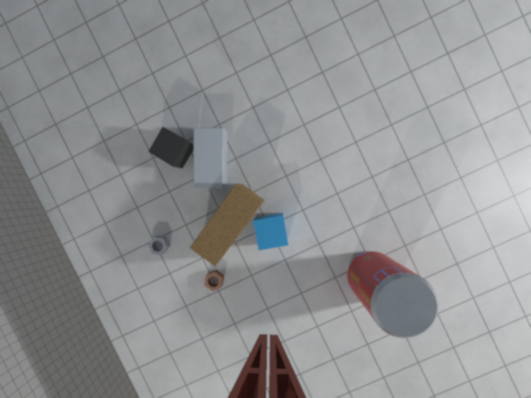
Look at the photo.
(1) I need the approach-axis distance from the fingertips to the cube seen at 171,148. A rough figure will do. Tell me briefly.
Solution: 25 centimeters or so.
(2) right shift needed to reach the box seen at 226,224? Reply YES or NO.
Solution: NO
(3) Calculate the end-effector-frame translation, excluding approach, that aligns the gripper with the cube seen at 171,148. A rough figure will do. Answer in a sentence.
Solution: 14 centimeters to the left and 12 centimeters up should do it.
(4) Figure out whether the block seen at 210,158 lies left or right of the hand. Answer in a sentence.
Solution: It's left for the block seen at 210,158.
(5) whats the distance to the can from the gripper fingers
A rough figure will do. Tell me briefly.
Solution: Something like 23 centimeters.
